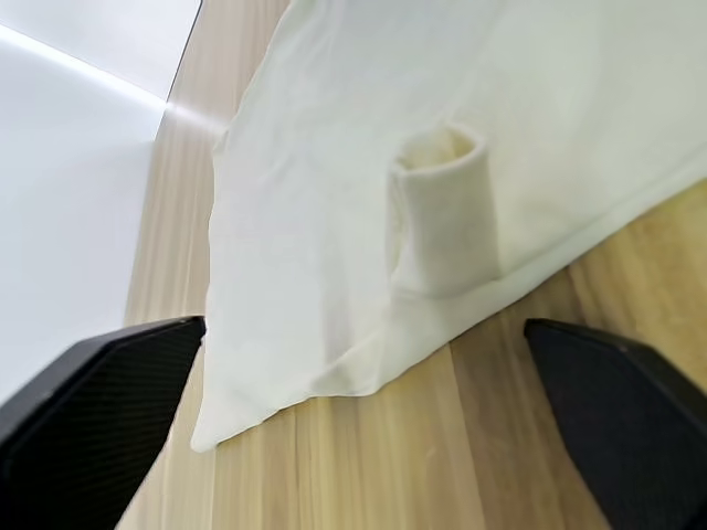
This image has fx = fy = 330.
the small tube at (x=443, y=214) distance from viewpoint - 8.5 centimeters
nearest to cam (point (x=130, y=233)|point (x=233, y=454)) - point (x=233, y=454)
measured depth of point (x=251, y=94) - 29.9 centimeters
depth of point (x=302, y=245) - 19.0 centimeters
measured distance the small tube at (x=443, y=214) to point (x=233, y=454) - 20.2 centimeters
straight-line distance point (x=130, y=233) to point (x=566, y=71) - 79.8 centimeters
